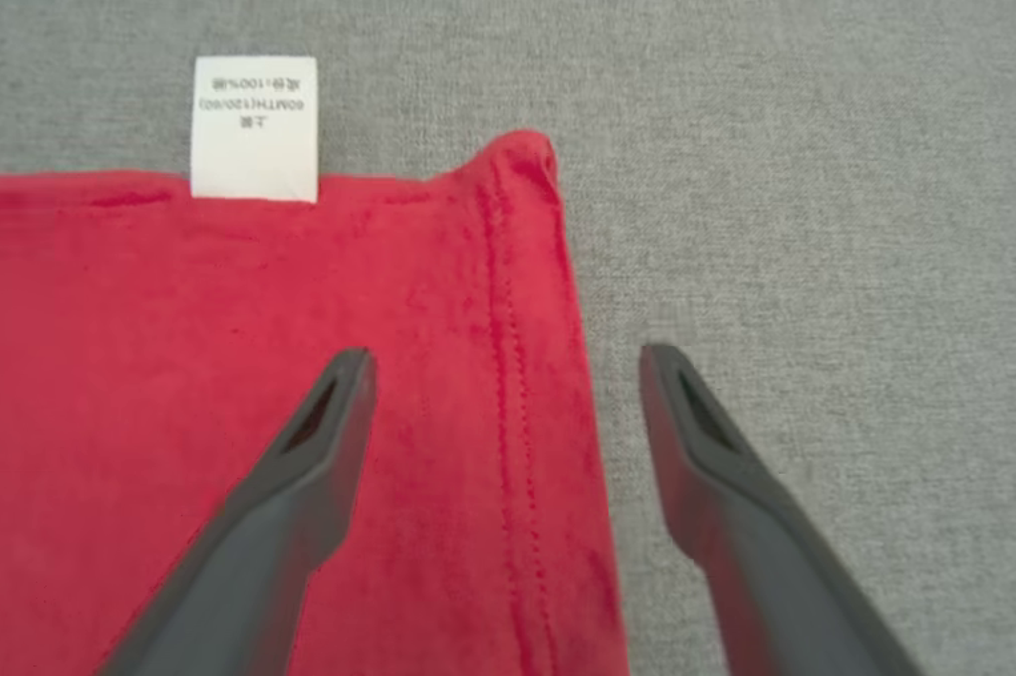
0.6 inches of clearance, enough for the care label near (254, 128)? Answer in JSON. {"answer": false}
Between the side hem near (533, 435) and the care label near (254, 128), what's the distance in inches? Answer in JSON. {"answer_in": 3.5}
